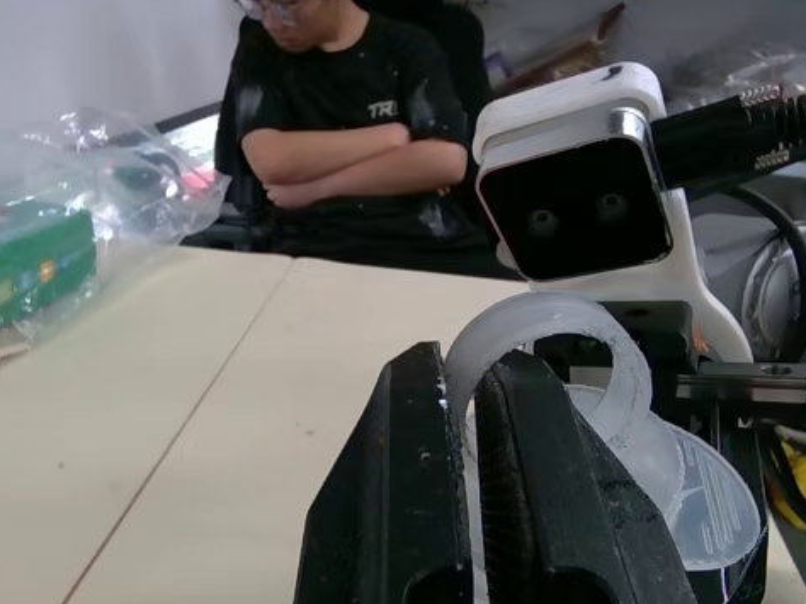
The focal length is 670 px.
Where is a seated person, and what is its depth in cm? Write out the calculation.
Pixel: (339, 106)
Opposite edges: (238, 127), (446, 69)
Apparent size = √((446 − 238)² + (127 − 69)²) = 216 px
Real size ≈ 35.7 cm
Depth = focal length × real size ÷ apparent size = 670 × 35.7 ÷ 216 = 110.7 cm
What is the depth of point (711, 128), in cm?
15.2
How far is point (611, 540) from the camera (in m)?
0.062
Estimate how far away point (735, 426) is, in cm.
15.7
